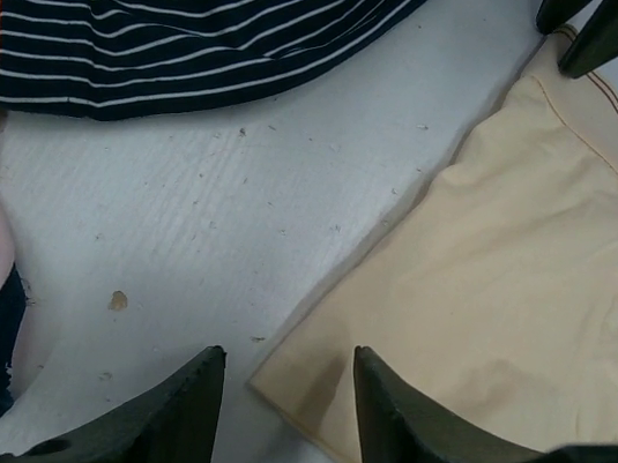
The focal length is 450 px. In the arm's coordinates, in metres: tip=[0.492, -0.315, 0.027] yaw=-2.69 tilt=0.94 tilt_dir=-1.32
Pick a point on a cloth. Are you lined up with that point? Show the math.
Cloth: pixel (103, 59)
Going straight down, the gripper lands at: (282, 351)
Gap right in the picture ≈ -0.060 m
Gap up in the picture ≈ 0.091 m
Picture right, in the arm's axes = (cos(yaw), sin(yaw)) = (cos(-2.69), sin(-2.69)) = (-0.900, -0.436)
Picture up, in the arm's axes = (-sin(yaw), cos(yaw)) = (0.436, -0.900)
Move = gap right × picture right + gap up × picture up = -0.060 × (-0.900, -0.436) + 0.091 × (0.436, -0.900) = (0.094, -0.056) m
New position = tip + move = (0.492, -0.315) + (0.094, -0.056) = (0.586, -0.371) m
Length of the move = √(0.094² + (-0.056)²) = 0.109 m
Lined up (within 0.02 m)? 0.109 ≥ 0.02, so no
